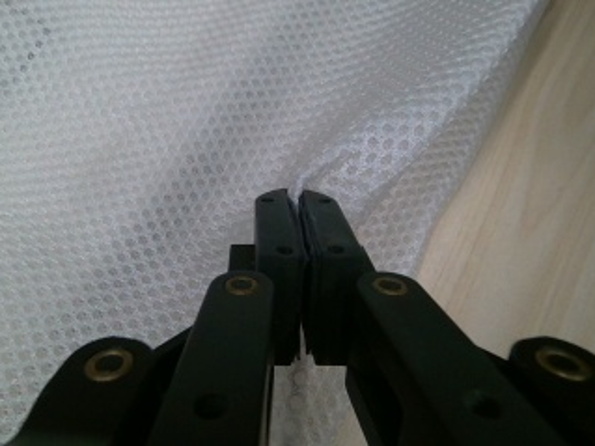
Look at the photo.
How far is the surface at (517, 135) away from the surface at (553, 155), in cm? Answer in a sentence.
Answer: The distance from the surface at (517, 135) to the surface at (553, 155) is 1.5 cm.
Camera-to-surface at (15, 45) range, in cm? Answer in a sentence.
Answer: Measured from the camera, the surface at (15, 45) is 13.1 cm away.
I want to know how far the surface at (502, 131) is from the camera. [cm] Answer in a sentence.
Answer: Along the camera's viewing axis, the surface at (502, 131) is 15.7 cm out.
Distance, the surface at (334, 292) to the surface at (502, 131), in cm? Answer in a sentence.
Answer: The surface at (502, 131) lies at a distance from the surface at (334, 292) of about 11.3 cm.
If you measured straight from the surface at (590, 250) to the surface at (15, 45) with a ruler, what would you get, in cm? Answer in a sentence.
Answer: The segment joining the surface at (590, 250) and the surface at (15, 45) has a length of 21.2 cm.
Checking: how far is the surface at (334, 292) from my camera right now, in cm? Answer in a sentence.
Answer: In this image, the depth of the surface at (334, 292) is roughly 8.2 cm.
